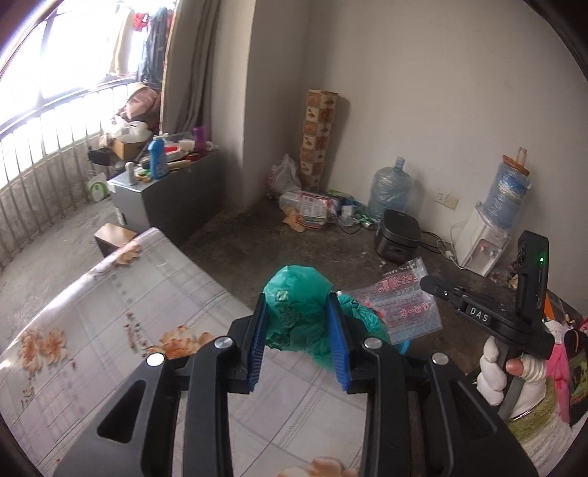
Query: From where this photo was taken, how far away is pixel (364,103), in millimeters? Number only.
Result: 1255
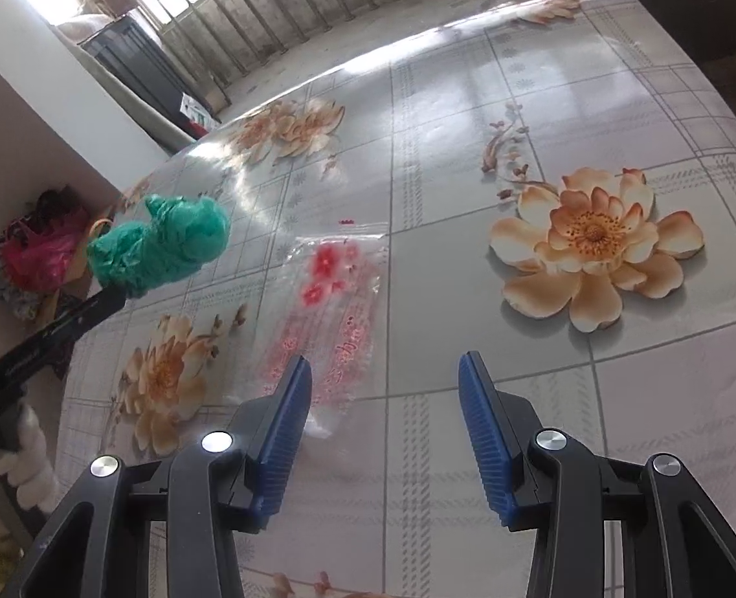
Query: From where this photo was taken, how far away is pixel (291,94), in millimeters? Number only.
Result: 405
